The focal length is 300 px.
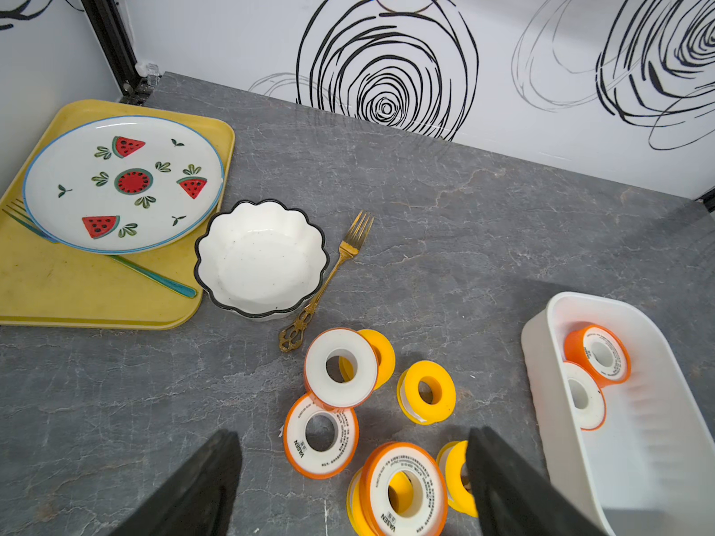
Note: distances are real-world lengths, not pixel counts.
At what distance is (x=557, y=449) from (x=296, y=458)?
261 mm

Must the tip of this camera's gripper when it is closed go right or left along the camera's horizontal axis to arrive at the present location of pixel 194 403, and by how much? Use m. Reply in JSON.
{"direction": "left", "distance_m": 0.156}

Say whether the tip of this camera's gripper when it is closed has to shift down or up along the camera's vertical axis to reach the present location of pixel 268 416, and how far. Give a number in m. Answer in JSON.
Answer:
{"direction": "down", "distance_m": 0.086}

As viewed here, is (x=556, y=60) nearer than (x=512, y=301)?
No

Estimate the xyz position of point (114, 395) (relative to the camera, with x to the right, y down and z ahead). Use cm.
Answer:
(-22.6, 11.2, 27.3)

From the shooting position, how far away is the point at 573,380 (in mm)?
356

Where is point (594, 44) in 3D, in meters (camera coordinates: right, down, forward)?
(0.367, -0.325, 0.475)

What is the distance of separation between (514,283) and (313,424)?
1.096ft

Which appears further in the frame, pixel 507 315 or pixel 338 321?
pixel 507 315

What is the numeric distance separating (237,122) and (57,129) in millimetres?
225

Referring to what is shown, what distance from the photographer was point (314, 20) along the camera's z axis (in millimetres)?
458

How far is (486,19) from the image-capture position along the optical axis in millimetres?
454

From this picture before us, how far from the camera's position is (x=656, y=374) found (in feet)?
1.193

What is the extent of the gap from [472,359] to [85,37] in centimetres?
67.6

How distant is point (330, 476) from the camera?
262mm

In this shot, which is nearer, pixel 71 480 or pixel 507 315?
pixel 71 480

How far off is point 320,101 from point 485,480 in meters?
0.583

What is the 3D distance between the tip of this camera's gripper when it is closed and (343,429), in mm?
209

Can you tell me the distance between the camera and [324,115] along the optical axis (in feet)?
1.743

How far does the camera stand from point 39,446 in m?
0.246

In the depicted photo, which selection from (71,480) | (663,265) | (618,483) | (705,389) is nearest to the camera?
(71,480)

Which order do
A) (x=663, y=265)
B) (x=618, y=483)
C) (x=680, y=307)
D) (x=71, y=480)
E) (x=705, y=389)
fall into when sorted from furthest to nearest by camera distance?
(x=663, y=265)
(x=680, y=307)
(x=705, y=389)
(x=618, y=483)
(x=71, y=480)

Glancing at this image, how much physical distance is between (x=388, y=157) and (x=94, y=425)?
0.492m

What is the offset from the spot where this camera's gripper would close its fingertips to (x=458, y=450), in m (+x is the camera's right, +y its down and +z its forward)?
(0.101, 0.117, 0.200)

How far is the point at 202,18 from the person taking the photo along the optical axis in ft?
1.495

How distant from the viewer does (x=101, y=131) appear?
0.388 meters

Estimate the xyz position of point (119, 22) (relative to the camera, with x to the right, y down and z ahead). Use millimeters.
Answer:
(-356, -344, 444)
